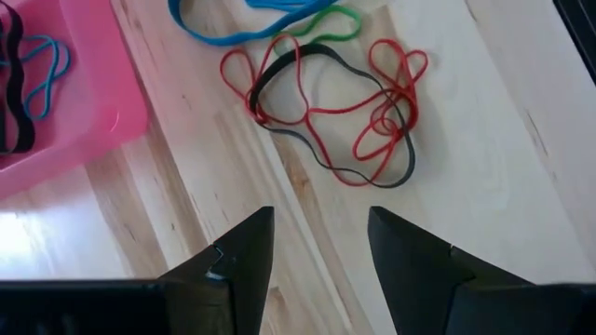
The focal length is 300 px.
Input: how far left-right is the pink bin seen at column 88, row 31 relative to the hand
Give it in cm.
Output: Left 18.1 centimeters
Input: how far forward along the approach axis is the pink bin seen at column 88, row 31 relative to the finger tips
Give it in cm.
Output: 16.5 centimeters
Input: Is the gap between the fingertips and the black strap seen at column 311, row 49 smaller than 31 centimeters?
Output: Yes
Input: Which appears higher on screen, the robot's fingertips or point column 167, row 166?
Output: Point column 167, row 166
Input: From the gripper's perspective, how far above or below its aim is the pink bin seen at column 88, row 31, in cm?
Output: Up 7.9 centimeters
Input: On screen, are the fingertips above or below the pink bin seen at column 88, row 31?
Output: Below
